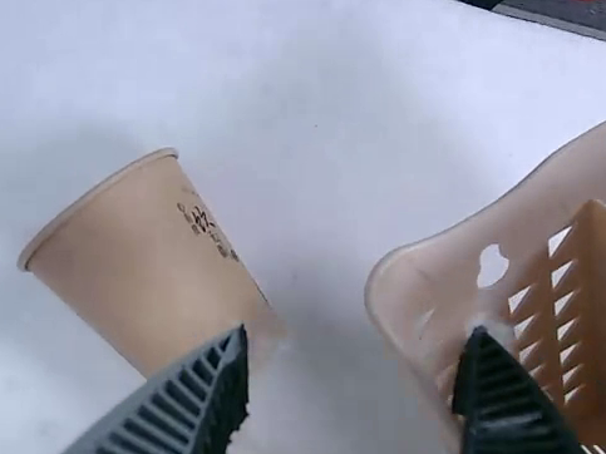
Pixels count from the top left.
Query: Along the viewing direction, how far away is the paper cup at x=146, y=272 (millimetres)? Tell me briefly.
Result: 190 mm, roughly.
Query: Now find how far the paper cup at x=146, y=272 is from the surface at x=397, y=116. In millimetres, please. Tell me briefly.
Result: Approximately 160 mm.
Query: Depth estimate for the surface at x=232, y=191, please. In millimetres, please. Tell me briefly.
Result: 270 mm or so.
Query: what depth is the surface at x=63, y=47 at
In millimetres, please. Tell me briefly.
Result: The camera is 272 mm from the surface at x=63, y=47.
Query: In this image, is the surface at x=92, y=108 over 100 mm away from the camera? (yes/no)
Result: Yes
